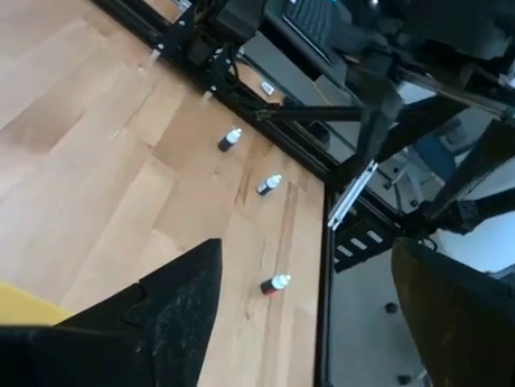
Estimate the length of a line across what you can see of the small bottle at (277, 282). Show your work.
Real size ≈ 4.8 cm
Edges: (261, 291), (291, 276)
Size in pixels = √((291 - 261)² + (291 - 276)²) = 34 px
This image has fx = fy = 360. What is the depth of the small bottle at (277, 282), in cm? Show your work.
Distance = focal length · real size / size in pixels = 360 · 4.8 / 34 = 50.8 cm
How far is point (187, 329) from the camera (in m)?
0.076
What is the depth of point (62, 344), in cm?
3.5
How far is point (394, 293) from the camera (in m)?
2.260
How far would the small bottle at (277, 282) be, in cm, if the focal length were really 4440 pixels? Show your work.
Distance = focal length · real size / size in pixels = 4440 · 4.8 / 34 = 626.8 cm
